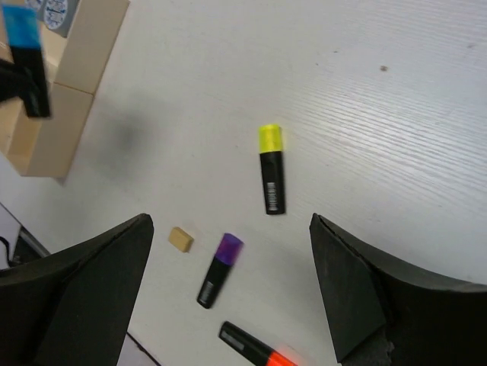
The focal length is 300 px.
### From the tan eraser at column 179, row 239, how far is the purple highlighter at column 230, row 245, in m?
My estimate is 0.082 m.

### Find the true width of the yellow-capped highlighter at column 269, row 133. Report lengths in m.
The yellow-capped highlighter at column 269, row 133: about 0.025 m.

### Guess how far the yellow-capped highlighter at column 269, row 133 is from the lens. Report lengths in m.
0.347 m or so.

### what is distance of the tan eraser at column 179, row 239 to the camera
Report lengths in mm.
Somewhere near 411 mm.

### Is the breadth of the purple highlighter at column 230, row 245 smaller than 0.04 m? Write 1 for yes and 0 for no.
1

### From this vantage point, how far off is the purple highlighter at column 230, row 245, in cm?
Roughly 37.1 cm.

